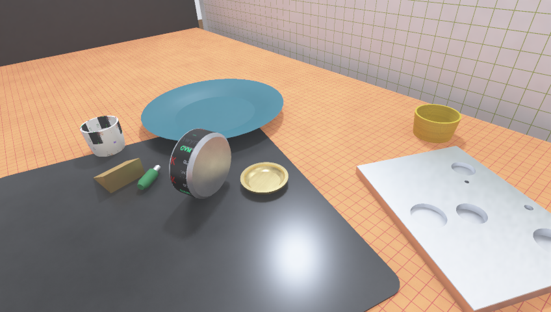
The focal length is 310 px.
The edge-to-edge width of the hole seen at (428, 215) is 38 millimetres.
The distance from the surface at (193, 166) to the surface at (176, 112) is 288 millimetres.
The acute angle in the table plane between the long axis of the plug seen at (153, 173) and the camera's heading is 15 degrees.
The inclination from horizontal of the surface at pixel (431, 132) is 83 degrees.
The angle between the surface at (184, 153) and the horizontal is 39 degrees.
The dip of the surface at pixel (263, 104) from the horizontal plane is 18 degrees.
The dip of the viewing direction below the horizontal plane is 35 degrees.
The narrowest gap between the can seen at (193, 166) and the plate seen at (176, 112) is 48 millimetres.
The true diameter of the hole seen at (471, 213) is 31 millimetres.
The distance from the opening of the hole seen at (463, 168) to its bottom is 6 millimetres.
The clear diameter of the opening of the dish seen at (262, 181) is 56 millimetres.
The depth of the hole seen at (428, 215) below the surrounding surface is 6 millimetres.
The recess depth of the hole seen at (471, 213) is 9 millimetres.
